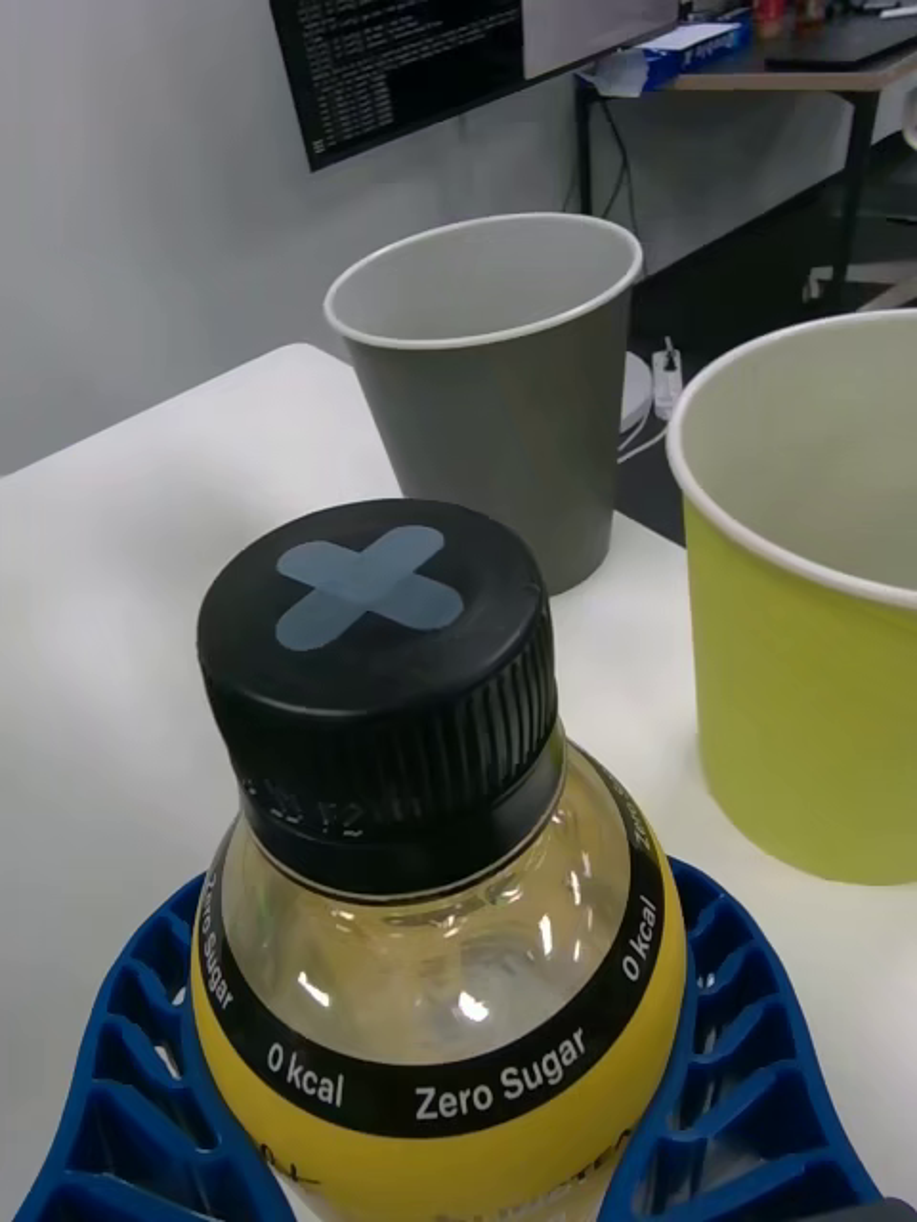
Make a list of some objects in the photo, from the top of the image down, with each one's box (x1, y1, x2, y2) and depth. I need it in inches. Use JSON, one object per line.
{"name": "black monitor", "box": [271, 0, 678, 170], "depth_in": 57.0}
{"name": "black laptop", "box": [766, 15, 917, 71], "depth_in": 65.7}
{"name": "desk", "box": [575, 44, 917, 311], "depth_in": 67.0}
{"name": "gray paper cup", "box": [325, 214, 642, 594], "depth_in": 16.6}
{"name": "green paper cup", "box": [669, 311, 917, 884], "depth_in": 15.6}
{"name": "white power adapter", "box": [651, 336, 684, 420], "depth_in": 86.3}
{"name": "desk", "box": [0, 346, 917, 1218], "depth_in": 20.7}

